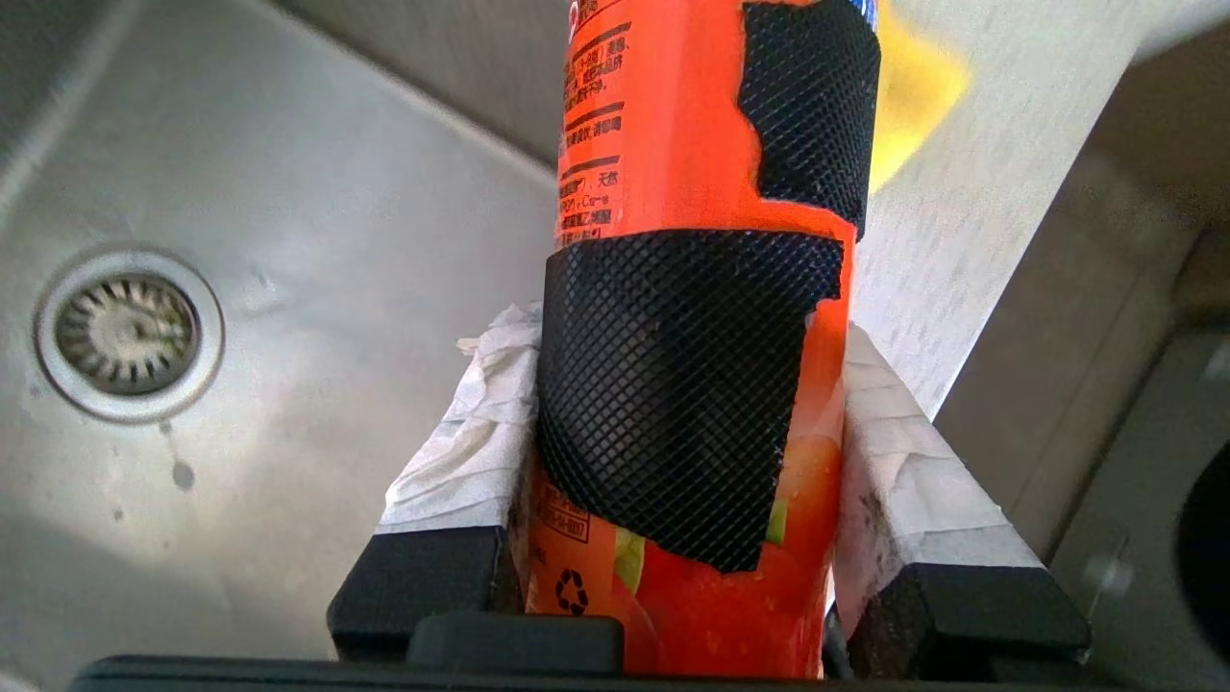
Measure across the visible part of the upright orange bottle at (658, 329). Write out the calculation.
Physical size ~ 5.1 cm
Endpoints: (543, 320), (845, 346)
Size in pixels = sqrt((845 - 543)**2 + (346 - 320)**2) = 303 px
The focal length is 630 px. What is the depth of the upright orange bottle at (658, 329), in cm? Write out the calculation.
Depth = focal length * physical size / size in pixels = 630 * 5.1 / 303 = 10.6 cm
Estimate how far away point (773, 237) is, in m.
0.096
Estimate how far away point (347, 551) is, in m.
0.436
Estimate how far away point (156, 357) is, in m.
0.410
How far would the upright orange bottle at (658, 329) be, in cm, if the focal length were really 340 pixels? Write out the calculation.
Depth = focal length * physical size / size in pixels = 340 * 5.1 / 303 = 5.7 cm
